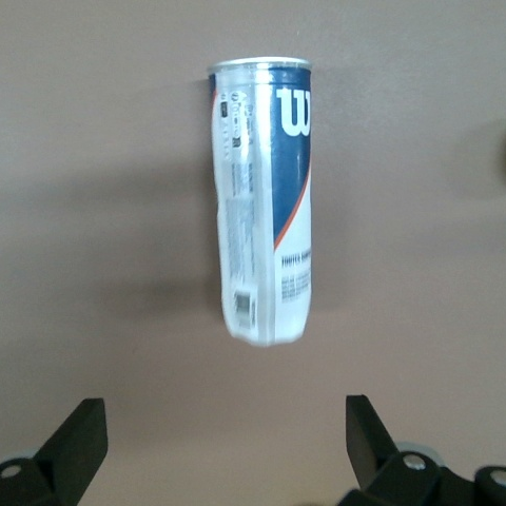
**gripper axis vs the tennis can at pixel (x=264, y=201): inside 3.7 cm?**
no

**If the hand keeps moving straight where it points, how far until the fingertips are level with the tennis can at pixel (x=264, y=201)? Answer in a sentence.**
The axial distance from the jaws to the tennis can at pixel (x=264, y=201) is 13.3 cm.

